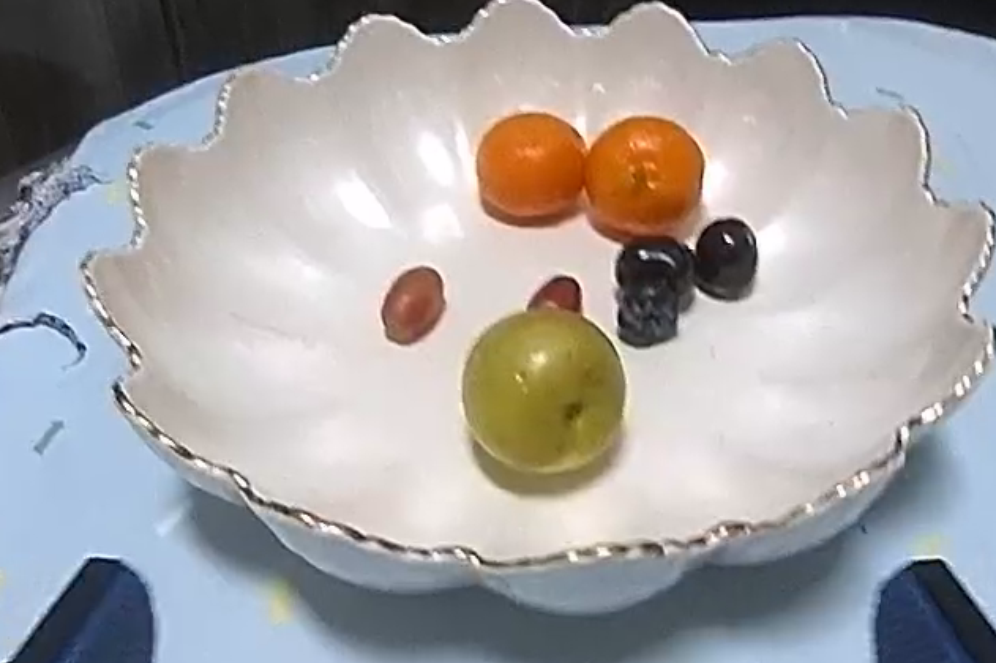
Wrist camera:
> Imagine wiping the image blank with a sideways stroke beginning at the left border. Does the white scalloped plate @ x=265, y=378 vanish ahead of the centre point?
Yes.
> Sliding the white scalloped plate @ x=265, y=378 straight sideways out of the frame, which way is the shorter trip, left or right?
Left.
